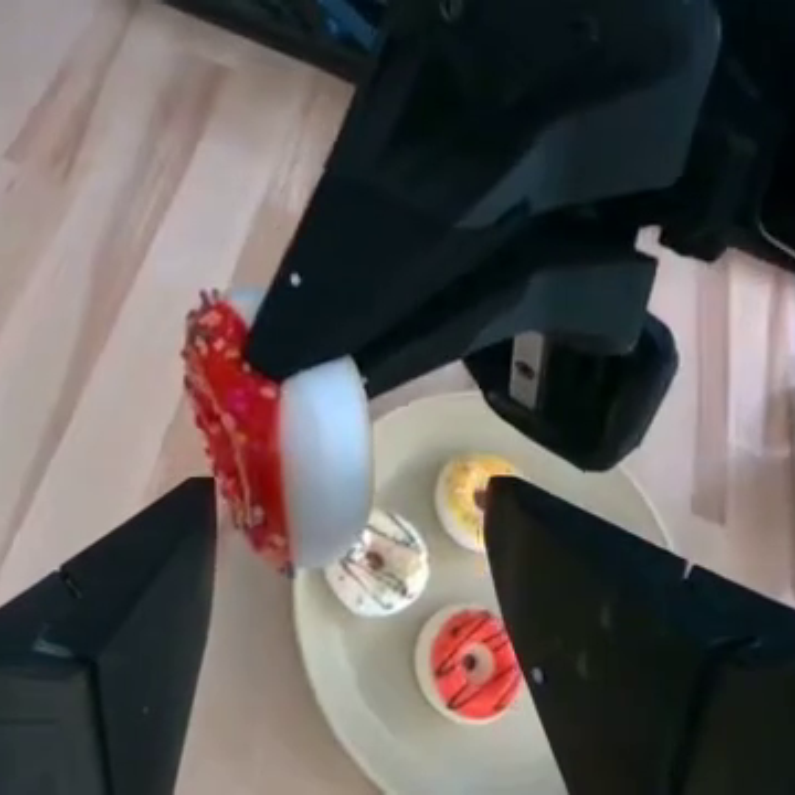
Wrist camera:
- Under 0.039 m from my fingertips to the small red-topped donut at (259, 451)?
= yep
